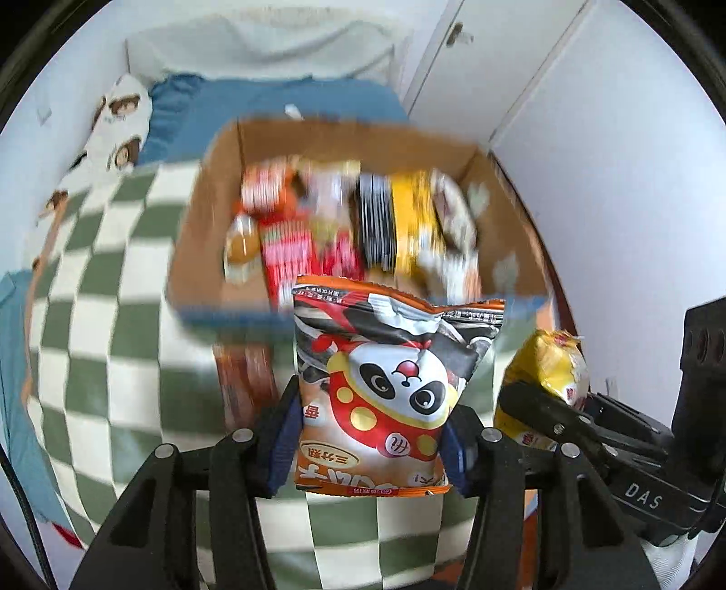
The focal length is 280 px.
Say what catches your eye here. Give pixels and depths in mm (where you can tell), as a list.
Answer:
- cardboard box (213, 218): 264 mm
- orange panda snack bag (386, 386): 92 mm
- green-and-white checkered cloth (105, 291)

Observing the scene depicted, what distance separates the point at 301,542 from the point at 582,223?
2192 mm

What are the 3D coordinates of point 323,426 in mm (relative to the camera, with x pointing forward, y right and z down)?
(96, -13, 45)

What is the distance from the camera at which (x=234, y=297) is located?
0.944 ft

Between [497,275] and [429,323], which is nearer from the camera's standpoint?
[429,323]

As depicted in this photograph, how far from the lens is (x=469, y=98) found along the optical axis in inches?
65.77

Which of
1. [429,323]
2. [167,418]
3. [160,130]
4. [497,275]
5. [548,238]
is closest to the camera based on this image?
[429,323]

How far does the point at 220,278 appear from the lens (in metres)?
0.283

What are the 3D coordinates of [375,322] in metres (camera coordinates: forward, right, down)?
(0.090, 0.006, 0.006)

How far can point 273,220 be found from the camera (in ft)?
1.056

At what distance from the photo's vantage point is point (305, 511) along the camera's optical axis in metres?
0.247

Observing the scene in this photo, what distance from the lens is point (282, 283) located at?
0.991 feet

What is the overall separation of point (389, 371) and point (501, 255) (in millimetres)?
290

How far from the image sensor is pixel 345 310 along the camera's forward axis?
91 mm

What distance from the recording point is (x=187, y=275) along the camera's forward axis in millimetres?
206

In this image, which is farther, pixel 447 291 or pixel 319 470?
pixel 447 291

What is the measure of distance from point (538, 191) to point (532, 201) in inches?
4.46

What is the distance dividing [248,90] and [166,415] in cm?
151.8
